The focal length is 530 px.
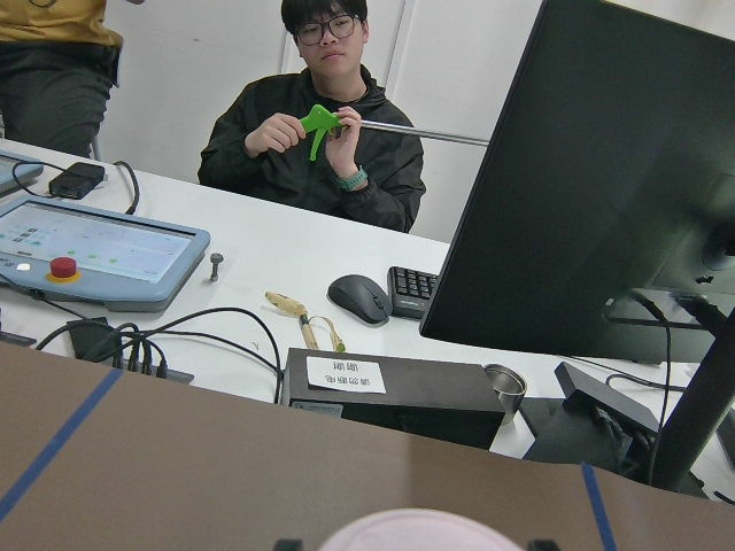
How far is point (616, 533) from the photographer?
1.309 ft

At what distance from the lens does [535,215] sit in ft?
1.50

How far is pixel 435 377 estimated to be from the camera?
0.58m

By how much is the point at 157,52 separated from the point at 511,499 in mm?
2270

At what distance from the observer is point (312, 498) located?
370mm

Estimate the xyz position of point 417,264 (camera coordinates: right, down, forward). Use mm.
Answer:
(90, -17, 982)

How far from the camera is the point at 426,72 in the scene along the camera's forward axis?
2120 mm

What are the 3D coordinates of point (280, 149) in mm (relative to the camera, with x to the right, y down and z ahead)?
(-180, -254, 1087)

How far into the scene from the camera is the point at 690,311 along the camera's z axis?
55.2cm

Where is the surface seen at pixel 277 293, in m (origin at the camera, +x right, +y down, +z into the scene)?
(-0.137, 0.029, 0.792)

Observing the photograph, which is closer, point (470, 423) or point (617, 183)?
point (617, 183)

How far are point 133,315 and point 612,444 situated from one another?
0.59 m

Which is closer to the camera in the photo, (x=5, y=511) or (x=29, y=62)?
(x=5, y=511)

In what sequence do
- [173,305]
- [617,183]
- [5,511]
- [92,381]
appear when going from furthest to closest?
[173,305]
[617,183]
[92,381]
[5,511]

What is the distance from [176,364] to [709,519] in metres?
0.54

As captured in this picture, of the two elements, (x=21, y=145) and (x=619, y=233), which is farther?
(x=21, y=145)

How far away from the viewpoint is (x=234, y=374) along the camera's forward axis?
2.029 ft

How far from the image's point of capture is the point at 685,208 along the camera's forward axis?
47.5 cm

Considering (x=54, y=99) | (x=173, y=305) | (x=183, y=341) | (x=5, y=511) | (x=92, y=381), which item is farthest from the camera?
(x=54, y=99)

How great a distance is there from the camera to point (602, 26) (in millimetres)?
382

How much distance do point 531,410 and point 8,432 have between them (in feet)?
1.80

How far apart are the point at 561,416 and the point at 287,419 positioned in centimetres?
34.4

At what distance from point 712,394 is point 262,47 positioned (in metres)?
2.06
